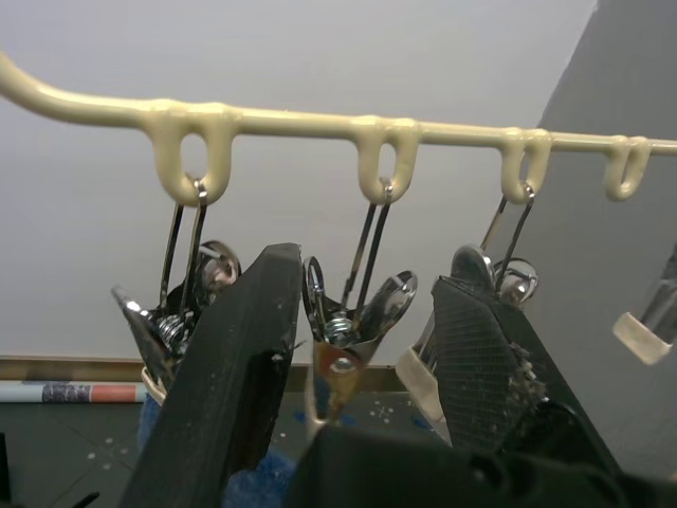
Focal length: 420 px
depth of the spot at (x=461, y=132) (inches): 5.9
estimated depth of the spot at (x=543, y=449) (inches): 2.4
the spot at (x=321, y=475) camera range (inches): 1.7
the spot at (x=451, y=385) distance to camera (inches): 3.3
